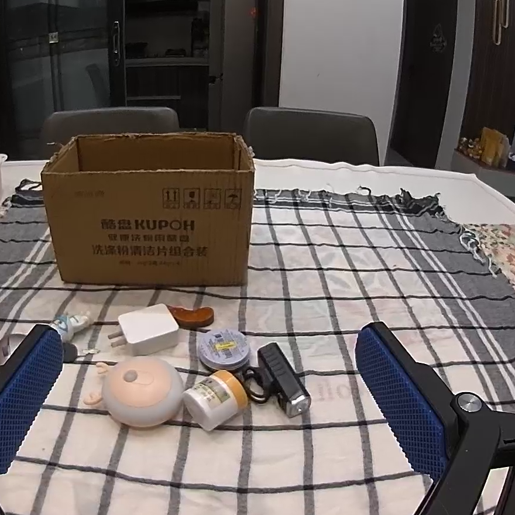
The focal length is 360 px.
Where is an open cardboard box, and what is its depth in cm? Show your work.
Location: (150, 213)
Opposite edges: (45, 209), (252, 207)
Size in the image = √((252 - 45)² + (209 - 207)²) = 207 px
Real size ≈ 22.4 cm
Distance from the camera = focal length × real size / size in the image = 360 × 22.4 / 207 = 39.0 cm
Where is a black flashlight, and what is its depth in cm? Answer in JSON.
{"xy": [282, 380], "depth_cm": 28.3}
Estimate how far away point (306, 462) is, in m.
0.234
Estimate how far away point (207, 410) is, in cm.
24.7
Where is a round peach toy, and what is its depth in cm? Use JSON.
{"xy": [143, 391], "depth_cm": 26.4}
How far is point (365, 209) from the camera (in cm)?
62.6
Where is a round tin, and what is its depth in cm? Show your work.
Location: (222, 348)
Opposite edges: (196, 350), (249, 350)
Size in the image = 249 - 196 = 53 px
Real size ≈ 4.9 cm
Distance from the camera = focal length × real size / size in the image = 360 × 4.9 / 53 = 33.3 cm
